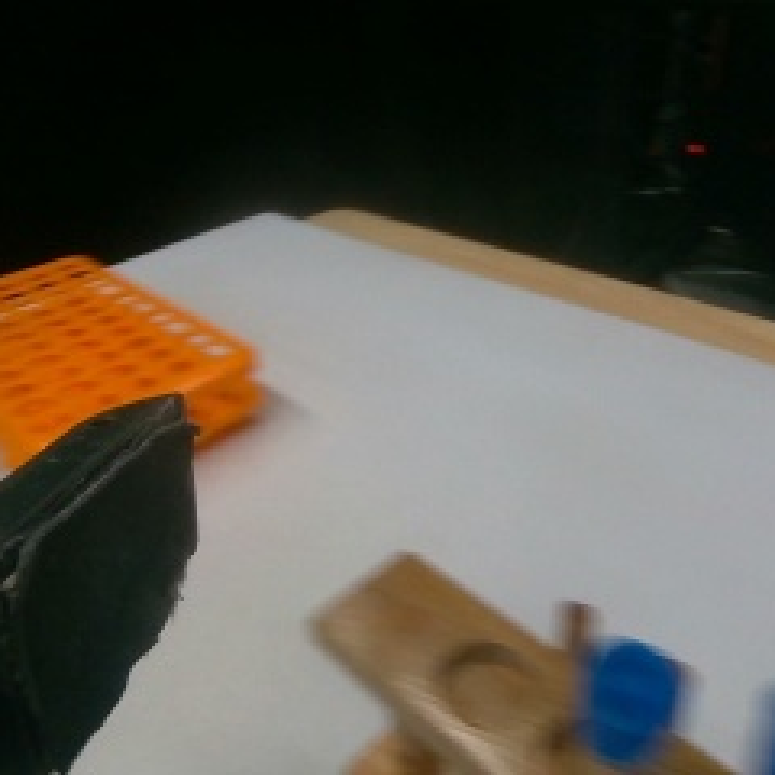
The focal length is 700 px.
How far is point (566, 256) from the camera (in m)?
1.692
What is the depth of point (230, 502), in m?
0.350
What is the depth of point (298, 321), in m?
0.521
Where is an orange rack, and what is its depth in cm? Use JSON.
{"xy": [53, 343], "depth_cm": 40.3}
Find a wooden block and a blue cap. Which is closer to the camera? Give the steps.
Wooden block: pixel (473, 682), depth ≈ 16.2 cm
Blue cap: pixel (634, 673), depth ≈ 11.6 cm
Comparison: 11.6 < 16.2
Closer to the camera: blue cap
